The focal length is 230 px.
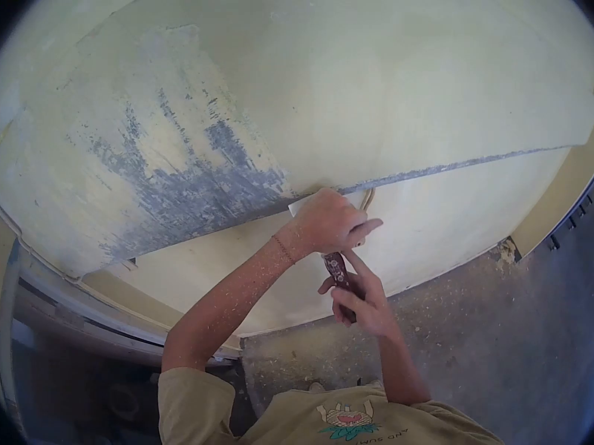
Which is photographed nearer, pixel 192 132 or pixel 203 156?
pixel 192 132

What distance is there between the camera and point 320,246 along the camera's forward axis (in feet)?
0.967

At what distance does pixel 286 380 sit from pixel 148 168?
1465mm

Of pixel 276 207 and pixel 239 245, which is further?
pixel 239 245

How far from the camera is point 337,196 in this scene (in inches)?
11.32

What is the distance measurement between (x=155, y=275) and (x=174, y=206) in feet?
1.105

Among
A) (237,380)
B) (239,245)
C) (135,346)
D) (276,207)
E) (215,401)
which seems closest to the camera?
(215,401)

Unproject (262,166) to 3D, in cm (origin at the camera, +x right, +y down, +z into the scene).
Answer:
(-4.2, -6.8, 27.4)

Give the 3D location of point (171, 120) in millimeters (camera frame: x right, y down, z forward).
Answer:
(-130, -104, 192)

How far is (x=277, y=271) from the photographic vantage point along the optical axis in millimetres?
290

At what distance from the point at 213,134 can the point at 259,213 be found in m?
0.147

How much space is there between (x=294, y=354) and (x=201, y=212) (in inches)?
51.95

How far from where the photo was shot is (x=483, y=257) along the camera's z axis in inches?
56.51

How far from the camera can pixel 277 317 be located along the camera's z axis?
1227 millimetres

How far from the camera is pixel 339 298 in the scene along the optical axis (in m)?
0.299

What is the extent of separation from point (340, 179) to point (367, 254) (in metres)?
0.502

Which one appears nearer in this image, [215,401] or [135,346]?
[215,401]

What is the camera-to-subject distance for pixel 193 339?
0.250 meters

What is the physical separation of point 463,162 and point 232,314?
48.3 centimetres

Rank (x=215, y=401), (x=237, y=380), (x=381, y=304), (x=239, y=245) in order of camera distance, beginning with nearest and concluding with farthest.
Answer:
(x=215, y=401), (x=381, y=304), (x=239, y=245), (x=237, y=380)

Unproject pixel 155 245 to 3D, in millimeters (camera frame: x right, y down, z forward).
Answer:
(-242, 38, 336)

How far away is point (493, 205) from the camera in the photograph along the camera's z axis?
0.877m

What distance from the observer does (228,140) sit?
0.760 feet
